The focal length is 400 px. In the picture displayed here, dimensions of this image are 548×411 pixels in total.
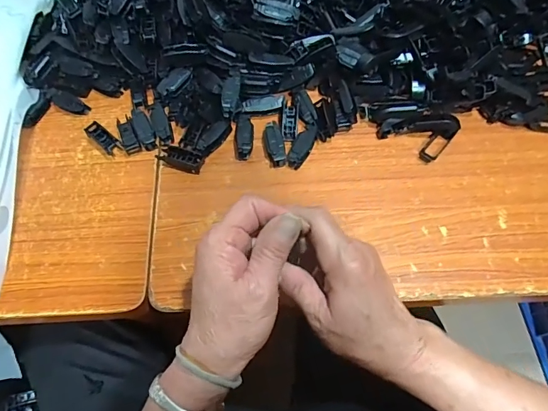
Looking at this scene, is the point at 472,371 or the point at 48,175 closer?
the point at 472,371

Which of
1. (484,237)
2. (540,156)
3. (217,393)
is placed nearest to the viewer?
(217,393)

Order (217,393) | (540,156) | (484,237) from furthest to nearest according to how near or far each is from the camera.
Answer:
(540,156) → (484,237) → (217,393)

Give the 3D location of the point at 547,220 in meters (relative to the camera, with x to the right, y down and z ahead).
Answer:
(0.258, 0.015, 0.394)

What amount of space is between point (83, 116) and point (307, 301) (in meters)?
0.34

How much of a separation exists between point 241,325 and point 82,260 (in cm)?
21.0

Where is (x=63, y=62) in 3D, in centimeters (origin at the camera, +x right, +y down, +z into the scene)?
(-23.7, -16.1, 44.7)

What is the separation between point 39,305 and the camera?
0.36m

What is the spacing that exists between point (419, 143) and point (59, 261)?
38.3 centimetres

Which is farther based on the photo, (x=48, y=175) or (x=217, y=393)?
(x=48, y=175)

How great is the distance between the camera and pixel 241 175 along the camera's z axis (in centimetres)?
41.9

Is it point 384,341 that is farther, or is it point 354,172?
point 354,172

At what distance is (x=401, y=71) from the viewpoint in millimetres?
452

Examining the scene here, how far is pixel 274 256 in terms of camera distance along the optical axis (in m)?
0.27

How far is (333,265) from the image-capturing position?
0.913 ft

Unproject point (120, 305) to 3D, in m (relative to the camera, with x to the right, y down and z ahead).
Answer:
(-0.139, 0.091, 0.361)

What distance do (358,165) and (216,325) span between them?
0.790 feet

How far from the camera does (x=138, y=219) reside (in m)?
0.40

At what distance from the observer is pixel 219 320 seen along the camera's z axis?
0.26 metres

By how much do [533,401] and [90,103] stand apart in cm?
49.4

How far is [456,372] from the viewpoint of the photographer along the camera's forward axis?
0.893ft

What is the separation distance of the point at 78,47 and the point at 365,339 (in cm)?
43.4

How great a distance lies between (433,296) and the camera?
0.36 m
